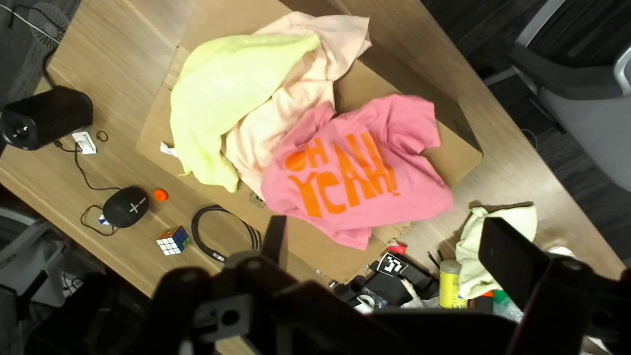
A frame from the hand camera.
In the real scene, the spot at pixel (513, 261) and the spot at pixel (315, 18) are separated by 43.4 cm, point to point.
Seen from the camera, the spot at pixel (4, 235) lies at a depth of 160.3 cm.
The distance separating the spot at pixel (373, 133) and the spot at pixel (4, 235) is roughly 187.1 cm.
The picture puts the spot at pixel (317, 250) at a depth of 67.7 cm.
